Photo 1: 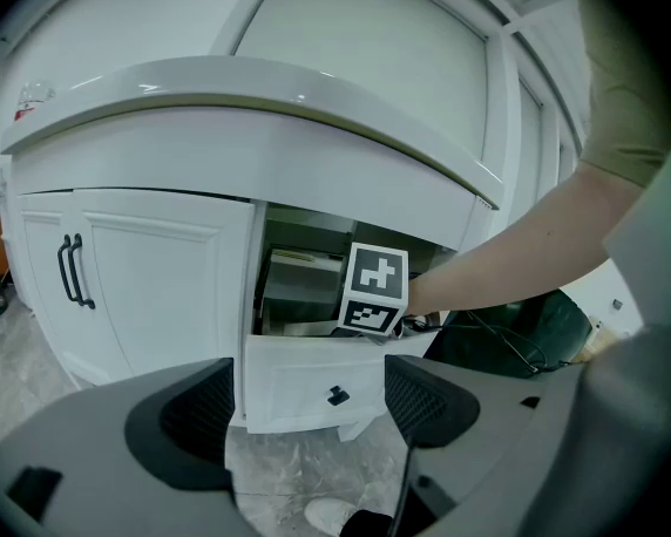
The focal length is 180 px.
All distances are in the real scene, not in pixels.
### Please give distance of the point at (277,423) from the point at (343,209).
34.2 cm or so.

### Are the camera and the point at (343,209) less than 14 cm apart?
nope

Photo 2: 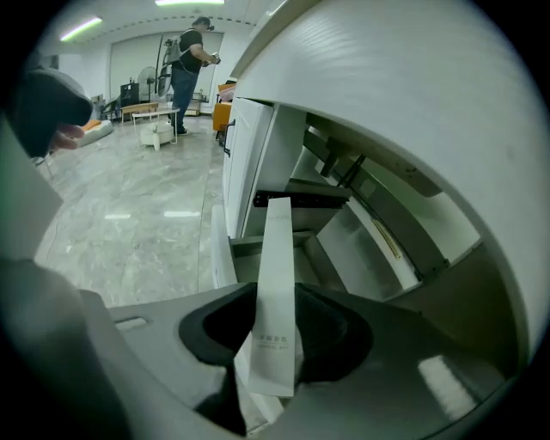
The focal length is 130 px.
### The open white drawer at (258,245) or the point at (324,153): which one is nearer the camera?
Looks like the open white drawer at (258,245).

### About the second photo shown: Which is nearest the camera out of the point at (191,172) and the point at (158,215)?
The point at (158,215) is nearer.

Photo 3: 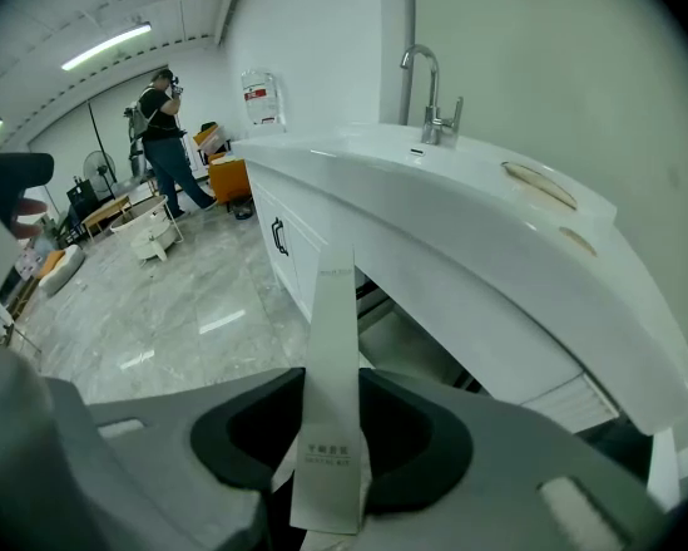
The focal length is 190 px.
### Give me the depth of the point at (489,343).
About 12.8 cm.

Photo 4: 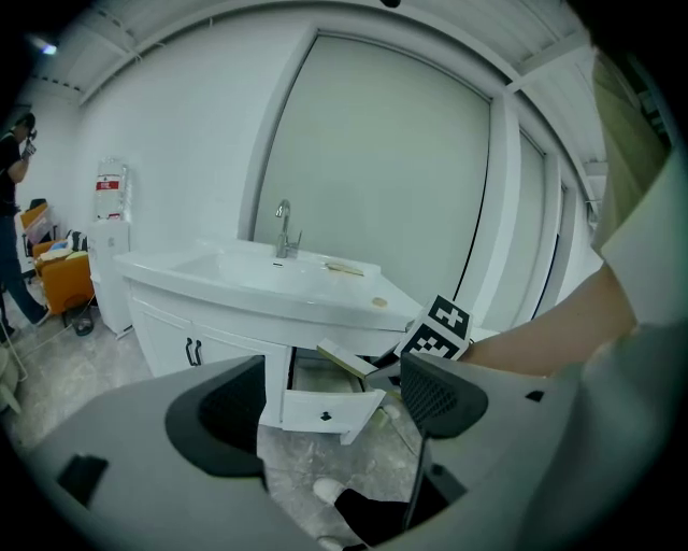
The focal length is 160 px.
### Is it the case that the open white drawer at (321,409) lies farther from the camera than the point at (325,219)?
nope

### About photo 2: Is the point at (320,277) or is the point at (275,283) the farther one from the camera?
It would be the point at (320,277).

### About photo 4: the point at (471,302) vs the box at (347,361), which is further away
The point at (471,302) is more distant.

